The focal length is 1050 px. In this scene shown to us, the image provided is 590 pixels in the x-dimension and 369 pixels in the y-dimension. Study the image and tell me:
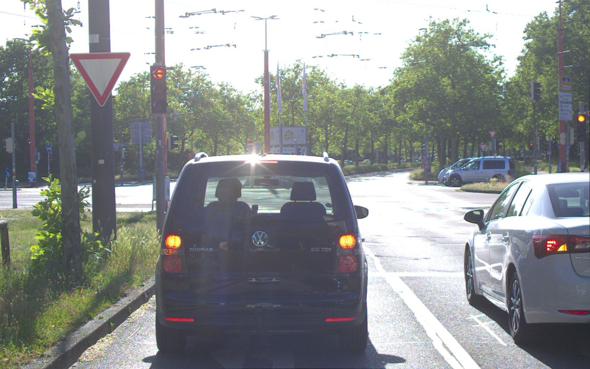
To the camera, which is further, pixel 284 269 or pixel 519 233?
pixel 519 233

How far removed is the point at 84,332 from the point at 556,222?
406 cm

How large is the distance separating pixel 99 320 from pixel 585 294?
4323 millimetres

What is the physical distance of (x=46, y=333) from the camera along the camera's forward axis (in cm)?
849

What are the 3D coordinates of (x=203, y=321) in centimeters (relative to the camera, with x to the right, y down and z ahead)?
(-68, 107, 803)

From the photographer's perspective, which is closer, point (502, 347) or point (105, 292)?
point (502, 347)

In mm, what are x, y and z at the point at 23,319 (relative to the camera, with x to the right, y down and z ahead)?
(-2238, 1142, 8747)

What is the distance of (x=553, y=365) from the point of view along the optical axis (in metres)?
8.26

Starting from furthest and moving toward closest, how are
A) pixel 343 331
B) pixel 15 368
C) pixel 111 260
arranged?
1. pixel 111 260
2. pixel 343 331
3. pixel 15 368

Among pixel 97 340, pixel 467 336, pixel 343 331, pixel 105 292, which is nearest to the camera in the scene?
pixel 343 331

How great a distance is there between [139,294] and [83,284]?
34.0 inches

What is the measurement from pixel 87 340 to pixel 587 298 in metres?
3.95

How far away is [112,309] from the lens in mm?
10348

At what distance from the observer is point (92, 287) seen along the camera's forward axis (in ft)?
39.5

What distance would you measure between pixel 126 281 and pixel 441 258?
716cm

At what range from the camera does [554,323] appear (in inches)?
328

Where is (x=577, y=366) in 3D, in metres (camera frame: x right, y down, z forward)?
(2.21, 1.43, 8.17)

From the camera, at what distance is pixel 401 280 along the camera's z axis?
46.4 feet

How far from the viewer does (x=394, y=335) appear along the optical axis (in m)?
9.62

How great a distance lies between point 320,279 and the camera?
26.3ft

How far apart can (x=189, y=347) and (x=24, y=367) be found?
1.52 metres

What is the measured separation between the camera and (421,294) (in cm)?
1269

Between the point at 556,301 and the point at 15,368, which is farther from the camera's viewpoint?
the point at 556,301
